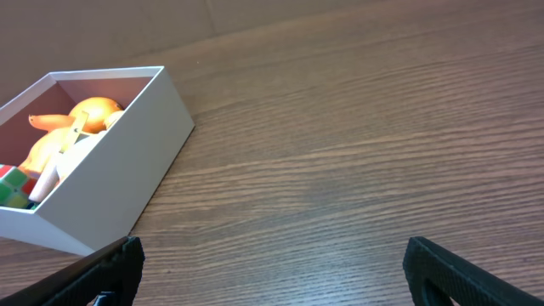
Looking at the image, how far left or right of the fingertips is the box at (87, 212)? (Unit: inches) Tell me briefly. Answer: Maybe 6.0 inches left.
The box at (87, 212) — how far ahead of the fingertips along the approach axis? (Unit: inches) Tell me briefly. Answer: It's 4.5 inches.
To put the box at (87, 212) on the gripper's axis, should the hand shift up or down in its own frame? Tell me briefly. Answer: It's down in the gripper's frame.
